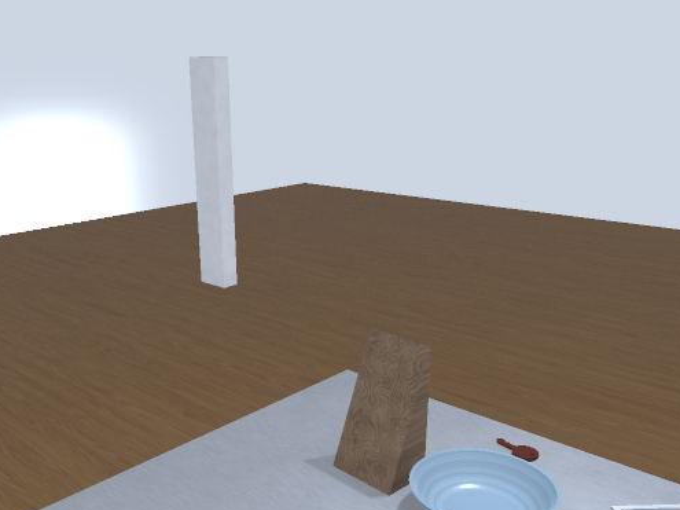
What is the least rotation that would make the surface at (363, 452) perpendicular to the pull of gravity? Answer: 69 deg.
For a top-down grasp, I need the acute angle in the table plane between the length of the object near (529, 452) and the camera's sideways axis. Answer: 42 deg.
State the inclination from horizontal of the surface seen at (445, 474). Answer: 44 deg.
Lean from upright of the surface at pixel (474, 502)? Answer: 90 deg.
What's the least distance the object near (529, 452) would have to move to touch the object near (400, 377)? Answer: 9.4 cm.
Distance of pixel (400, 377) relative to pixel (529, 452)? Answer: 15.7 cm.
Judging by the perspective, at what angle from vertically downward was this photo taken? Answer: 76 deg.
